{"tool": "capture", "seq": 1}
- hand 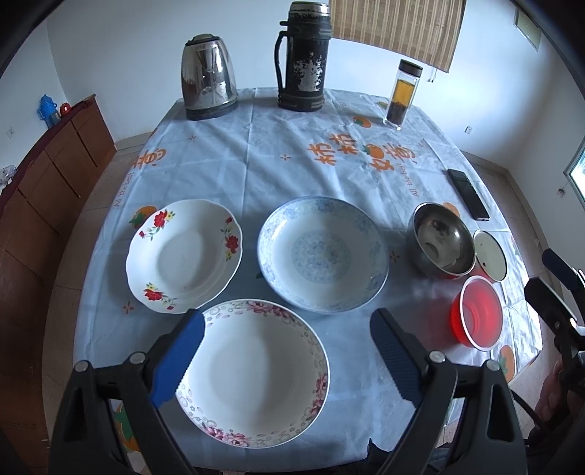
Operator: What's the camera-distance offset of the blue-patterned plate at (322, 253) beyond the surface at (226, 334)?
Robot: About 0.062 m.
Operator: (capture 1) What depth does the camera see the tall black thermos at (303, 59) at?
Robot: About 0.401 m.
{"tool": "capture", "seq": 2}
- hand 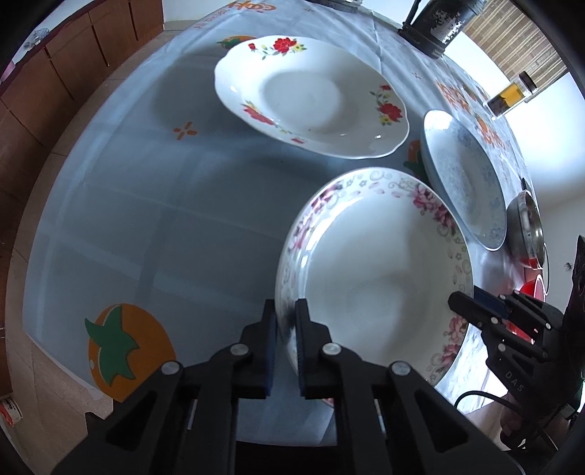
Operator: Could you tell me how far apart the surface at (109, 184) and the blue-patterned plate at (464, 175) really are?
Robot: About 0.382 m.
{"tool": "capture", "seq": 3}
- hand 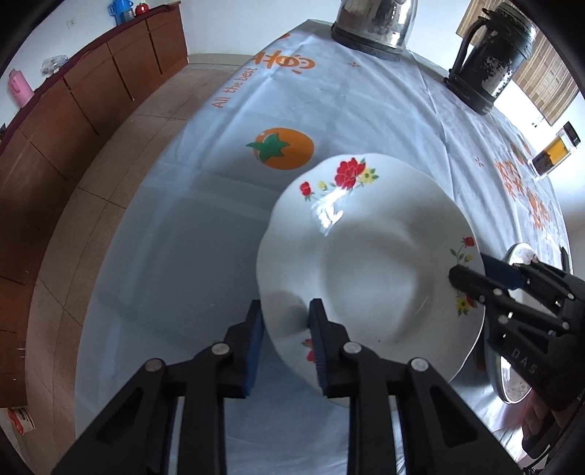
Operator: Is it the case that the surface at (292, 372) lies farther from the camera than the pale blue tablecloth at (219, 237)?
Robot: No.
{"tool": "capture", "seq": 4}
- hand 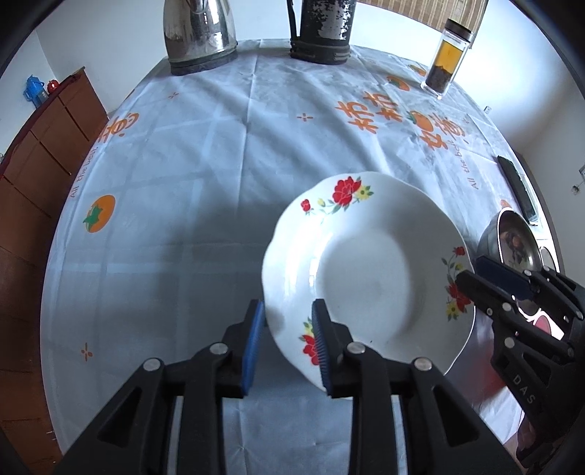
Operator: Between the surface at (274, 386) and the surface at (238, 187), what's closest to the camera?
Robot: The surface at (274, 386).
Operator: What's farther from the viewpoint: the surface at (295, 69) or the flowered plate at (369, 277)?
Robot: The surface at (295, 69).
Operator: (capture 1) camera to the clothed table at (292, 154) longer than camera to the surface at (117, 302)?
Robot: Yes.
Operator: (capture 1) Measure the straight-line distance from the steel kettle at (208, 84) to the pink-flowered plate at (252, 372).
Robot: About 0.641 m.
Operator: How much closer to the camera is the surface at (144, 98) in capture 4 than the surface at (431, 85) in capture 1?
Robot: 1.016 m.
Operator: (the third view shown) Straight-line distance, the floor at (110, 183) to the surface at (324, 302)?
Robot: About 1.527 m.
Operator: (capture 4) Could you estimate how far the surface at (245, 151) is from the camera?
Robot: About 0.236 m.
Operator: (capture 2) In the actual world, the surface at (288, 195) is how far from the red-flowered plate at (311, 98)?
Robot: About 0.109 m.
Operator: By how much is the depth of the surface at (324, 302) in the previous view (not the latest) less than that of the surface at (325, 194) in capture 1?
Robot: 0.232 m.
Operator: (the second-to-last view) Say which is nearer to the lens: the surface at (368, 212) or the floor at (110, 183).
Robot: The surface at (368, 212).
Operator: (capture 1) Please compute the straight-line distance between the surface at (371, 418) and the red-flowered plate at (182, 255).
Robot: About 0.343 m.
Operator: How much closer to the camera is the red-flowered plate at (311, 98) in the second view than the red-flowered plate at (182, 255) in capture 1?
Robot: 0.128 m.
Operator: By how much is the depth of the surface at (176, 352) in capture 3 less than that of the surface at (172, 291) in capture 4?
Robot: 0.051 m.
